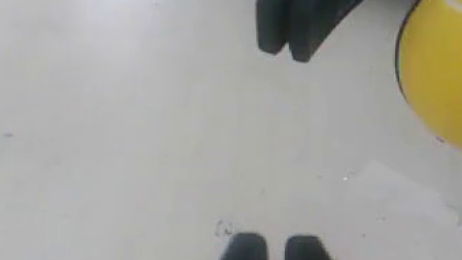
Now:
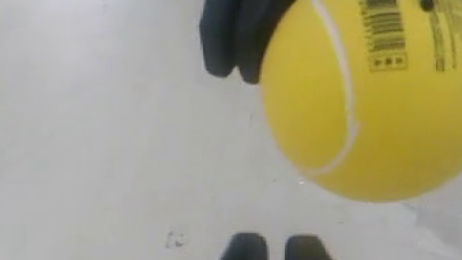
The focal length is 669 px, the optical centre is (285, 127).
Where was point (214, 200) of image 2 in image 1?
[261, 193]
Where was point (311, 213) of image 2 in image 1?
[354, 208]
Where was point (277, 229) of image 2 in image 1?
[321, 222]
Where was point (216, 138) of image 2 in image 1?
[262, 134]
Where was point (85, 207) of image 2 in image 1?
[140, 195]
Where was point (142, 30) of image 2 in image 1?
[192, 29]
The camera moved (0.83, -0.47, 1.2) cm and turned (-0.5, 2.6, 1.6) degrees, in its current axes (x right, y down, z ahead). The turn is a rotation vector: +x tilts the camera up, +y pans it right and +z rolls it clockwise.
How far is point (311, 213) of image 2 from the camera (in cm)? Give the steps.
Match in image 1: (354, 208)
Lens distortion: small
Corrected for the turn = (354, 208) rotated by (0.5, -2.6, -1.6) degrees = (326, 200)
Shift in x = 326 - 311 = 15 px
Pixels from centre = 326 - 285 = 41 px
Depth = (focal length * move right - pixels from centre * move ahead) / shift = (669 * 0.83 - 41 * 1.2) / 15 = (555.27 - 49.2) / 15 = 506.07 / 15 = 33.7 cm
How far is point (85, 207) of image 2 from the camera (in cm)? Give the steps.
Match in image 1: (140, 195)
Lens distortion: small
Corrected for the turn = (140, 195) rotated by (0.5, -2.6, -1.6) degrees = (110, 194)
Shift in x = 110 - 85 = 25 px
Pixels from centre = 110 - 285 = -175 px
Depth = (focal length * move right - pixels from centre * move ahead) / shift = (669 * 0.83 - (-175) * 1.2) / 25 = (555.27 - (-210)) / 25 = 765.27 / 25 = 30.6 cm
